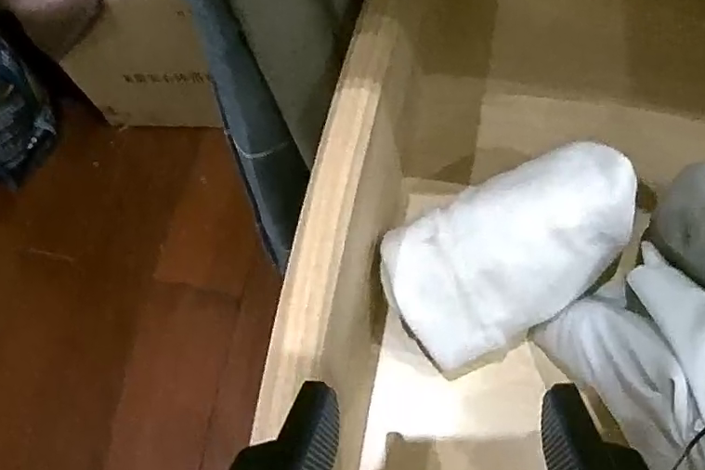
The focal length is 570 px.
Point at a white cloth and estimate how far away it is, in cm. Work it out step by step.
Pixel: (495, 261)
Edge pixels: (401, 315), (635, 186)
Span in the image = √((635 − 401)² + (315 − 186)²) = 267 px
Real span ≈ 8.9 cm
Depth = focal length × real span ÷ span in the image = 570 × 8.9 ÷ 267 = 19.0 cm
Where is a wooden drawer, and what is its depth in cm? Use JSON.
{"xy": [475, 64], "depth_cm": 26.5}
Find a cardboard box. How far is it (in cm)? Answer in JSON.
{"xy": [139, 64], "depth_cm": 51.9}
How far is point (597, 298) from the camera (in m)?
0.194
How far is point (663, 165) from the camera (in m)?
0.244
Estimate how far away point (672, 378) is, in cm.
15.4
